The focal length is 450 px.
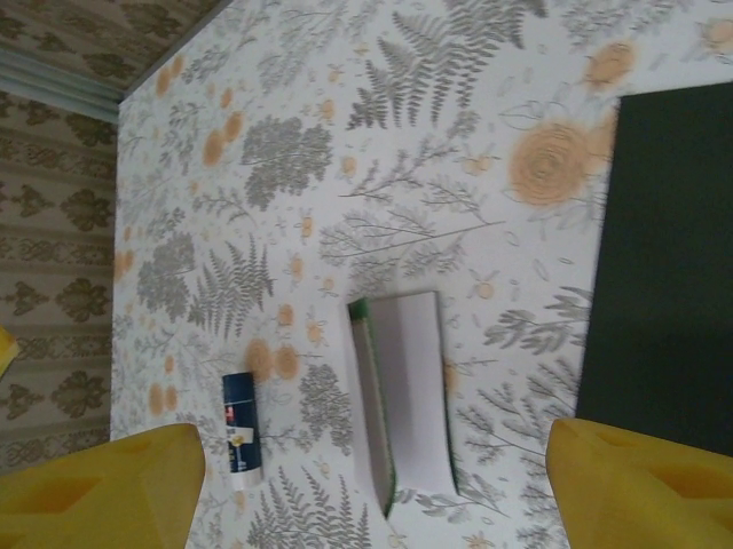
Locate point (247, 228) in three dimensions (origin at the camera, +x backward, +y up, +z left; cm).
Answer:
(-43.0, 4.4, 11.7)

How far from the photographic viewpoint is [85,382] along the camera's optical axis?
672mm

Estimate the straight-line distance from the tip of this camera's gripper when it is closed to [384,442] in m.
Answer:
0.161

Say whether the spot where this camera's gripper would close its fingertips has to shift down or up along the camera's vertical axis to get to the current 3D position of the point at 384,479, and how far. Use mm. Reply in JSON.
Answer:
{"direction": "down", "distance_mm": 76}

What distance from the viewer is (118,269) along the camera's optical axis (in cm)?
64.0

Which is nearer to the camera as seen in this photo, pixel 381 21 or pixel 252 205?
pixel 381 21

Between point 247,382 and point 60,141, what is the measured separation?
55.6cm

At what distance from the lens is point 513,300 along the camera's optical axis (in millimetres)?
252

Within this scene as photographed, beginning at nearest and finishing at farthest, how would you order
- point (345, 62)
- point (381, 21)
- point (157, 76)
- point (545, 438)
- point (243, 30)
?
1. point (545, 438)
2. point (381, 21)
3. point (345, 62)
4. point (243, 30)
5. point (157, 76)

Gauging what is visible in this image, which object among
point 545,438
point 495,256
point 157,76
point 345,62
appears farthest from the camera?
point 157,76

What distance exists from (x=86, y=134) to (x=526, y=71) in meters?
0.720

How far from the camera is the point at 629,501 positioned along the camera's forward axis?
0.220 feet

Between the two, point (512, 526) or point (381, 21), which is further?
point (381, 21)

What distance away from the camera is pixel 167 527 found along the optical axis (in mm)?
79

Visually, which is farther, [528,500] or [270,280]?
[270,280]

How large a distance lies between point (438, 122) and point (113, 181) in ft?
2.124

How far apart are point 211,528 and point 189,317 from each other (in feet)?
0.710

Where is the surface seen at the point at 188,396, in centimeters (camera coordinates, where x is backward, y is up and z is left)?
(-48.5, -13.3, 19.8)

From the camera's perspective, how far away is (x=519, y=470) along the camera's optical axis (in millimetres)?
243

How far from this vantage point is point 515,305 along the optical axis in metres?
0.251

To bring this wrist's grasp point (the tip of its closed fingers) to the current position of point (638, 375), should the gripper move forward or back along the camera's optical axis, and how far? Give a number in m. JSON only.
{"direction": "forward", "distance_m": 0.114}

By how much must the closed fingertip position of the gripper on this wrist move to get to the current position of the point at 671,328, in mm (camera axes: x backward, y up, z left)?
(-107, 11, -135)

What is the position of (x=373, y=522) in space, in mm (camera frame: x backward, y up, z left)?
(-307, -171, -3)

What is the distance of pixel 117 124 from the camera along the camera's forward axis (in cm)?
74.8

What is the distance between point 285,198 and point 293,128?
6.2 cm

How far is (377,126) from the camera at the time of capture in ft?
1.077

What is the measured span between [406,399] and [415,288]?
0.241 ft
